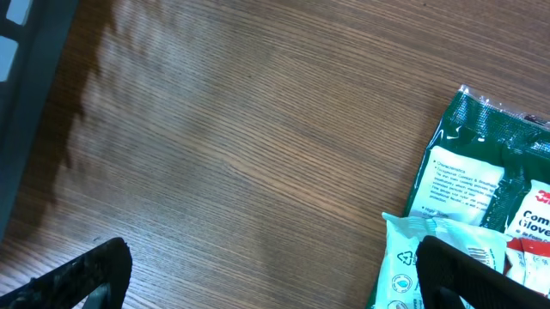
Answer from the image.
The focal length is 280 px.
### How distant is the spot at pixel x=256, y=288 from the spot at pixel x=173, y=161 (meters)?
0.119 meters.

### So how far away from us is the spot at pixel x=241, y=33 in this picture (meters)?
0.213 meters.

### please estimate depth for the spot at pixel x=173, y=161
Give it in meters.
0.218 meters.

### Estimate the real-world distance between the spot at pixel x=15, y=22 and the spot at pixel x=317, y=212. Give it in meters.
0.249 meters.

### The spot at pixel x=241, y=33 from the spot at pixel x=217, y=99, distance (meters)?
0.054 meters.

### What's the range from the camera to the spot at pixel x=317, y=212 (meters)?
0.214 meters.

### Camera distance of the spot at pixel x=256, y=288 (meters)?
0.218 meters.

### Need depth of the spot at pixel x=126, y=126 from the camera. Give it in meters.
0.219 meters.

